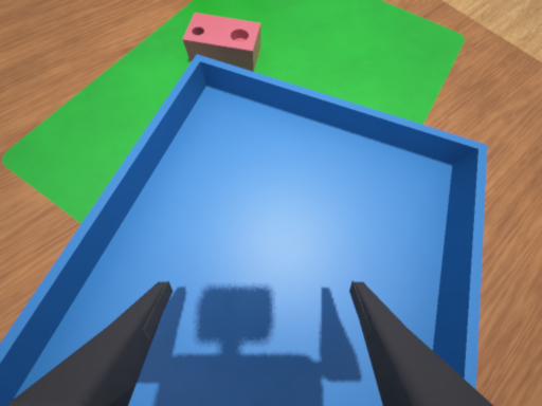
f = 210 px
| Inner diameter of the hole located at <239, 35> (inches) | 0.8 |
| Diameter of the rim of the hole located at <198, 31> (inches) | 0.5 |
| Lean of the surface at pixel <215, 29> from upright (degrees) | 90 |
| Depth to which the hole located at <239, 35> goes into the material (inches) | 0.4 |
